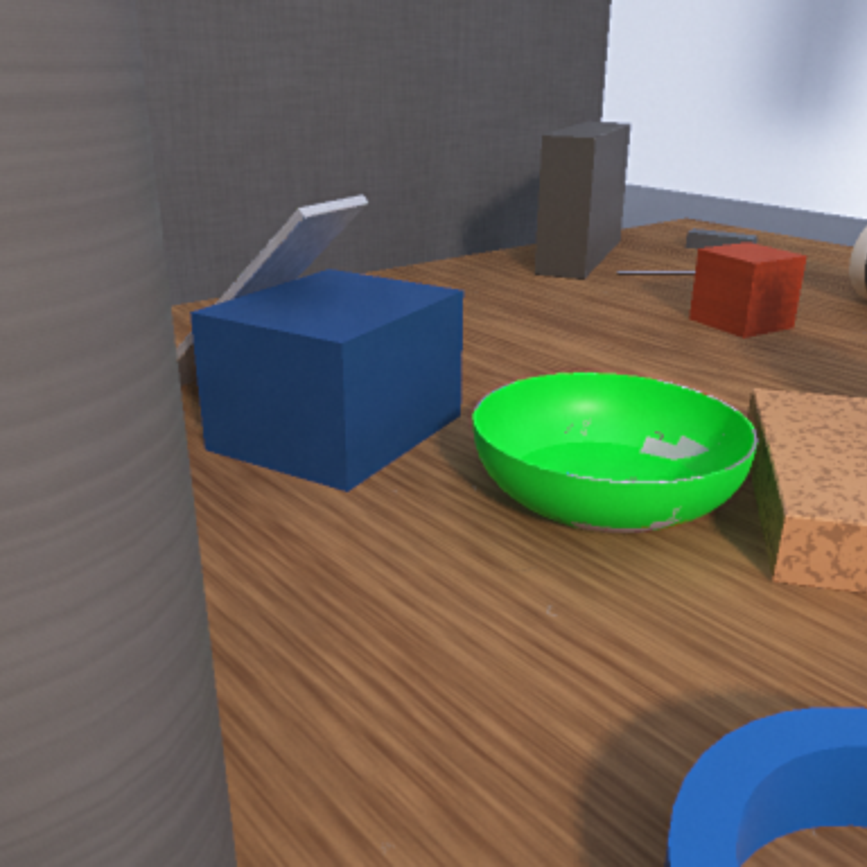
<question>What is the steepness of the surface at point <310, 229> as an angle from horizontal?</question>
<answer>About 43°.</answer>
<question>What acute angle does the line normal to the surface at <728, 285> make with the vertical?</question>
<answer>About 90°.</answer>
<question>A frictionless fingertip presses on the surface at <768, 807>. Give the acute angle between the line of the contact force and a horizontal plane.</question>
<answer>About 0°.</answer>
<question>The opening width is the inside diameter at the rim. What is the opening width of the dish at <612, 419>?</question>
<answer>About 10.8 centimetres.</answer>
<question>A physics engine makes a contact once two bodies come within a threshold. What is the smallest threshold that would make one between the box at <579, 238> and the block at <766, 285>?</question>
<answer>About 12.0 centimetres.</answer>
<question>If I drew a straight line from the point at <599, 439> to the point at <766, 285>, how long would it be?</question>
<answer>About 22.4 centimetres.</answer>
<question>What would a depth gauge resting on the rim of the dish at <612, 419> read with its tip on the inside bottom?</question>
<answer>About 2.8 centimetres.</answer>
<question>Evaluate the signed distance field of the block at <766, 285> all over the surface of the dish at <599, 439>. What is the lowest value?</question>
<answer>About 19.1 centimetres.</answer>
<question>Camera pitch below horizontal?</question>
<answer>About 24°.</answer>
